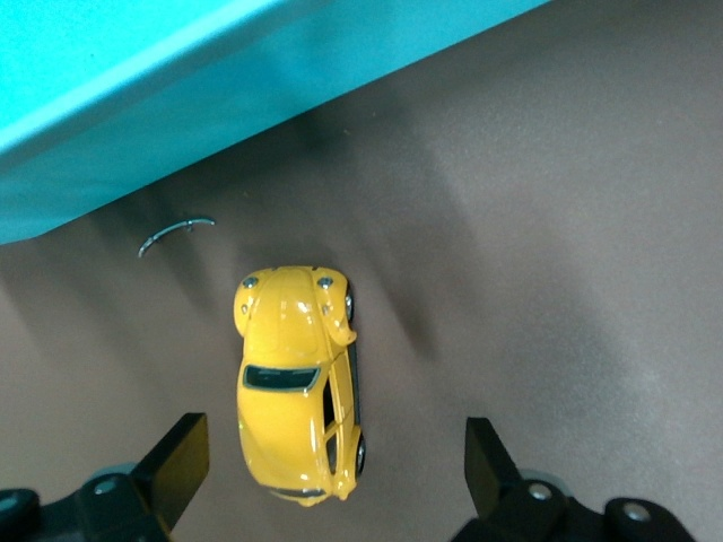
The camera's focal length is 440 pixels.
what depth is the yellow beetle car @ column 297, row 382 at
Answer in centimeters.
16.7 cm
distance camera the surface at column 120, row 101
Answer in centimeters.
9.3 cm
The surface at column 333, row 522 from the yellow beetle car @ column 297, row 382, distance? Answer in centimeters.
9.4 cm
Tell me: the surface at column 208, row 155 or the surface at column 320, row 22, which is nearer the camera?
The surface at column 320, row 22
